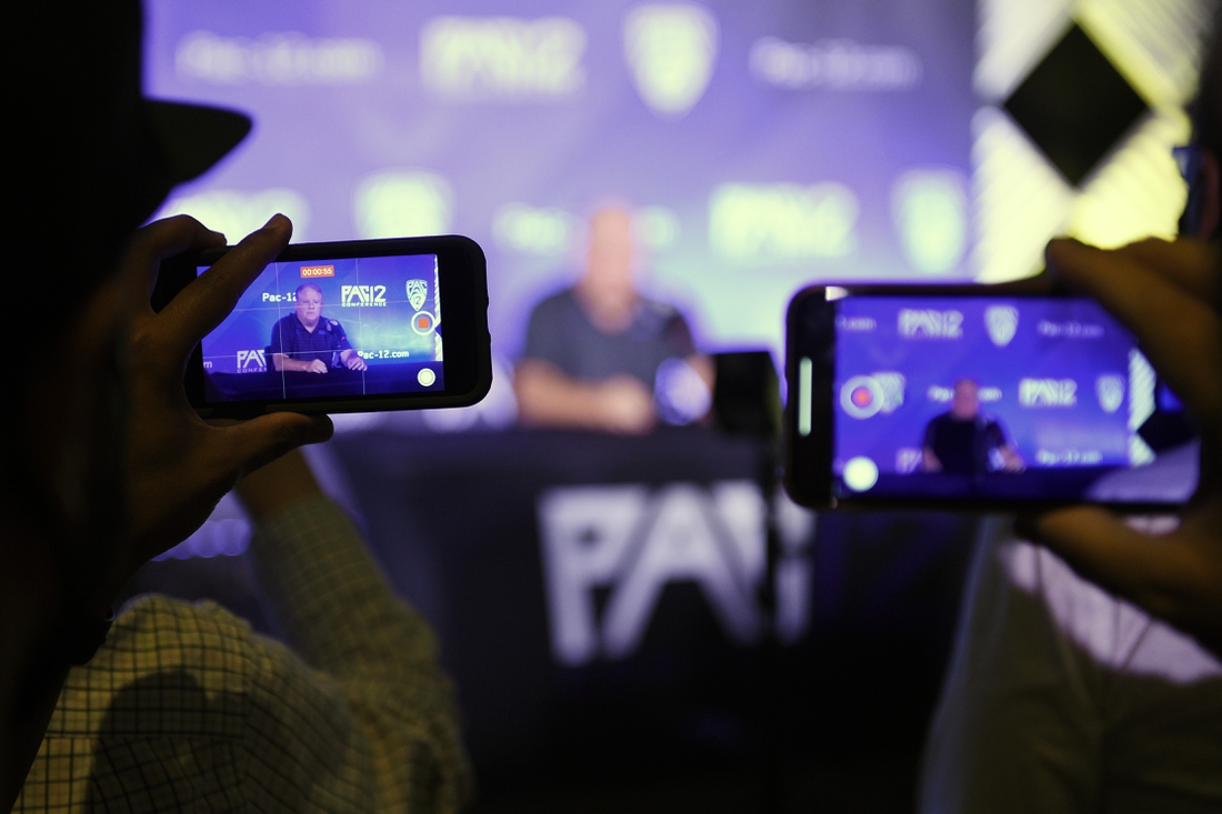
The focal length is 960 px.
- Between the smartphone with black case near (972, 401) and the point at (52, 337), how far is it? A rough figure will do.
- 297 millimetres
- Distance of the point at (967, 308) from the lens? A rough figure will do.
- 355 millimetres
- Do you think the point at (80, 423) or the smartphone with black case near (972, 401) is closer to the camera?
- The point at (80, 423)
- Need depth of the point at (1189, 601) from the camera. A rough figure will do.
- 292 millimetres
